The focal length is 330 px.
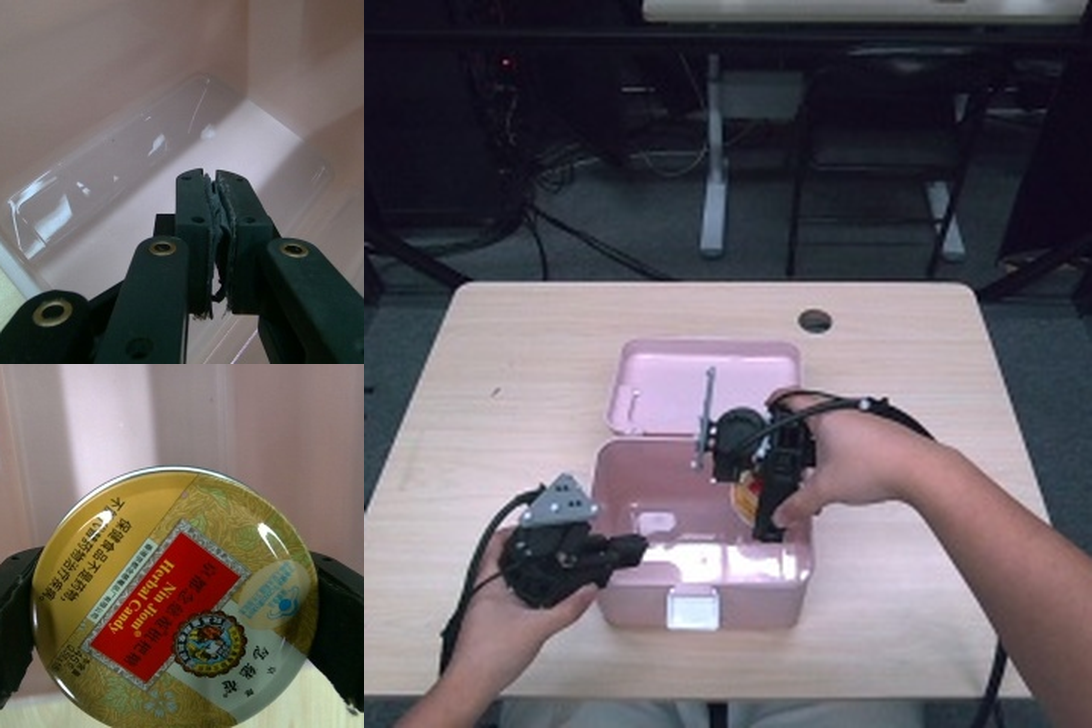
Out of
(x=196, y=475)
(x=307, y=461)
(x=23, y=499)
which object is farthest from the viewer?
(x=307, y=461)

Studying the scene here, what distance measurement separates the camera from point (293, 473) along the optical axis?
9.90 inches

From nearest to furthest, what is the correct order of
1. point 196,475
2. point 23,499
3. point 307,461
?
1. point 196,475
2. point 23,499
3. point 307,461

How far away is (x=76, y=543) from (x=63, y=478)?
167 millimetres

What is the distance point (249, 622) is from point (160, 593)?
0.020 m

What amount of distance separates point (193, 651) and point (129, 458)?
0.576ft

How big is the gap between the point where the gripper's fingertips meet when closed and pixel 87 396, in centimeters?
15.2

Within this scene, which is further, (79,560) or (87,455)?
(87,455)

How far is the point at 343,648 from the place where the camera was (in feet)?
0.240

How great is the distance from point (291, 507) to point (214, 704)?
20.5cm

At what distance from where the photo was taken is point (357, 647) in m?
0.069

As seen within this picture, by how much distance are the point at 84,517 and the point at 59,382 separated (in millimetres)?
181

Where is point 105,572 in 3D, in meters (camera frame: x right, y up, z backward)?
(-0.016, -0.005, -0.067)

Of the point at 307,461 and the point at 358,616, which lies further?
the point at 307,461

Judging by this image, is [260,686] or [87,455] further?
[87,455]

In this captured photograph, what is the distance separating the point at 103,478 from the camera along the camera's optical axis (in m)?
0.222

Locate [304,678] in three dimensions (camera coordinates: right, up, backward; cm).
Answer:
(10.0, -11.1, -29.2)

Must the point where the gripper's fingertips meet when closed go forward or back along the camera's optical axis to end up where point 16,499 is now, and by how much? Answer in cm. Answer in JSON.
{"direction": "forward", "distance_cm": 9.8}

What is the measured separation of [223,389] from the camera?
0.228m

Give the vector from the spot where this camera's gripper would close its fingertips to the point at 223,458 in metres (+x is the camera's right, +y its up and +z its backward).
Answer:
(0.035, 0.068, -0.125)

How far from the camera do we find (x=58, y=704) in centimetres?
24.9

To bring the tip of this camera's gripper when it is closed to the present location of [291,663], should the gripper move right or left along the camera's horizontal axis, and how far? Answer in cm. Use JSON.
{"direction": "right", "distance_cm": 3.1}

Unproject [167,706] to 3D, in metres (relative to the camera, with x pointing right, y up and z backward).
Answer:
(-0.003, -0.036, -0.075)

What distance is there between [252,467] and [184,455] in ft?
0.165

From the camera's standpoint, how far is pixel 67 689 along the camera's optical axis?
7.2 cm

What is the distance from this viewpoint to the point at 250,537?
6.9 cm

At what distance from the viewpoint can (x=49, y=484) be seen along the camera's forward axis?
0.214 metres
